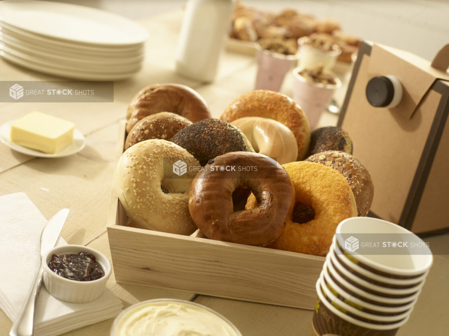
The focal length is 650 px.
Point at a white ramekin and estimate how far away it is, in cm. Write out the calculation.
Pixel: (74, 286)
Edge pixels: (44, 272), (106, 282)
Size in pixels = √((106 − 44)² + (282 − 272)²) = 63 px
Real size ≈ 6.1 cm
Distance = focal length × real size / size in pixels = 650 × 6.1 / 63 = 62.9 cm
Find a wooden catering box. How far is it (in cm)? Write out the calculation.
Pixel: (208, 264)
Edge pixels: (109, 237), (315, 292)
Size in pixels = √((315 − 109)² + (292 − 237)²) = 213 px
Real size ≈ 22.3 cm
Distance = focal length × real size / size in pixels = 650 × 22.3 / 213 = 68.1 cm
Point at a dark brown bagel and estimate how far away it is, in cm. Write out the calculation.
Pixel: (221, 198)
Edge pixels: (188, 200), (293, 197)
Size in pixels = √((293 − 188)² + (200 − 197)²) = 105 px
Real size ≈ 10.9 cm
Distance = focal length × real size / size in pixels = 650 × 10.9 / 105 = 67.5 cm
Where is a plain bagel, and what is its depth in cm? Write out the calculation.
Pixel: (156, 185)
Edge pixels: (143, 141), (171, 233)
Size in pixels = √((171 − 143)² + (233 − 141)²) = 96 px
Real size ≈ 10.5 cm
Distance = focal length × real size / size in pixels = 650 × 10.5 / 96 = 71.1 cm
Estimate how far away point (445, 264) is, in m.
0.851
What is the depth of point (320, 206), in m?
0.699
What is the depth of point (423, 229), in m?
0.897
